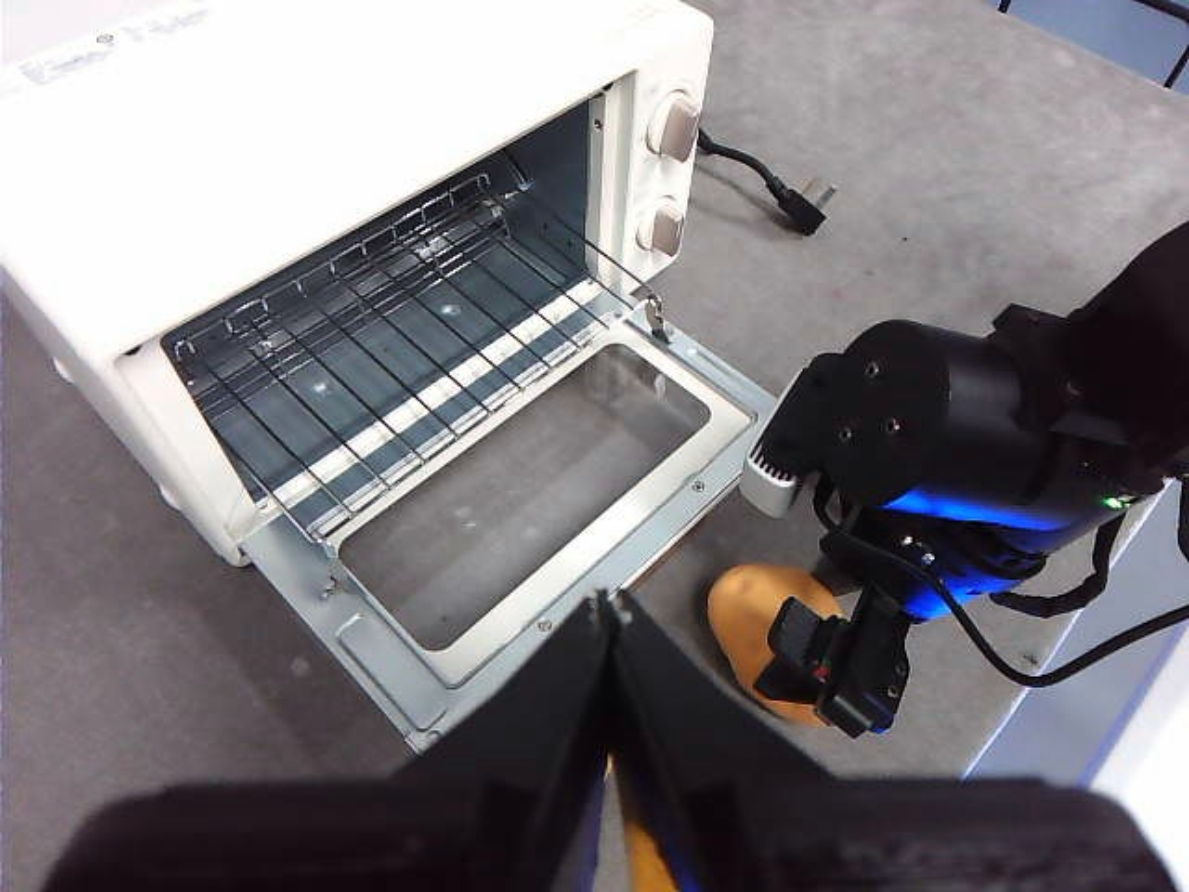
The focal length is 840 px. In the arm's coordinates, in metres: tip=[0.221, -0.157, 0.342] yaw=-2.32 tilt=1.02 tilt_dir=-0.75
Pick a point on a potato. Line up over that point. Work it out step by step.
Potato: at (753, 623)
Spot straight below the gripper: below the image
Error right in the image ≈ 0.075 m
Error up in the image ≈ 0.142 m
Image right, in the arm's axes = (cos(yaw), sin(yaw)) = (cos(-2.32), sin(-2.32)) = (-0.681, -0.732)
Image up, in the arm's axes = (-sin(yaw), cos(yaw)) = (0.732, -0.681)
Move = error right × image right + error up × image up = 0.075 × (-0.681, -0.732) + 0.142 × (0.732, -0.681) = (0.053, -0.152) m
Target = tip + move = (0.221, -0.157) + (0.053, -0.152) = (0.274, -0.309) m
Distance to move = √(0.053² + (-0.152)²) = 0.161 m
Lined up already (within 0.02 m)? 0.161 ≥ 0.02, so no
